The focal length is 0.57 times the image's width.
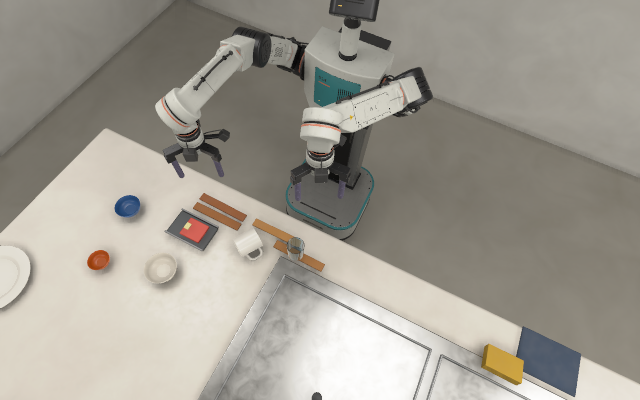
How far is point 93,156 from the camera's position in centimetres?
166.3

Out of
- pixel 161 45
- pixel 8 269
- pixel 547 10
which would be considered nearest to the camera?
pixel 8 269

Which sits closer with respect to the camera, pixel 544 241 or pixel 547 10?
pixel 547 10

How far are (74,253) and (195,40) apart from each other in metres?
2.479

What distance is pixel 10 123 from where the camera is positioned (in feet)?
8.620

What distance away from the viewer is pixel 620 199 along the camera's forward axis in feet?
9.105

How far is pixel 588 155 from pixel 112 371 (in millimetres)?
3400

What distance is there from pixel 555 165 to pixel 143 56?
3495 mm

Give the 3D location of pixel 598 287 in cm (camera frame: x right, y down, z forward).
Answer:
(183.4, 57.6, 244.8)

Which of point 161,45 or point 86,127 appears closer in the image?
point 86,127

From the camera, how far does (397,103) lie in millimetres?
934

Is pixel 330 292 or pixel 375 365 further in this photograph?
pixel 330 292

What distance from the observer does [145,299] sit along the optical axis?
138.9cm

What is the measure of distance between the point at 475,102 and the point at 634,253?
60.71 inches

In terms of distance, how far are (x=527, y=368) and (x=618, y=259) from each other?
1784 mm

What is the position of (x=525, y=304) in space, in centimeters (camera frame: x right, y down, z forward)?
(131.0, 66.6, 237.0)

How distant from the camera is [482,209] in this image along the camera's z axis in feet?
8.770

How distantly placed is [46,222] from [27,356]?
0.513 m

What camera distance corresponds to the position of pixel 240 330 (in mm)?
1345

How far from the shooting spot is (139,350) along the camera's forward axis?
1308mm

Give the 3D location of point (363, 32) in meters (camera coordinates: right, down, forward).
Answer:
(0.178, -0.687, 1.524)

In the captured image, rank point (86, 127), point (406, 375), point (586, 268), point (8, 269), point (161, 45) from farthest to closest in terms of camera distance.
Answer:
point (161, 45) > point (86, 127) > point (586, 268) > point (8, 269) > point (406, 375)

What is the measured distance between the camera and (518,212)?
267.8 cm
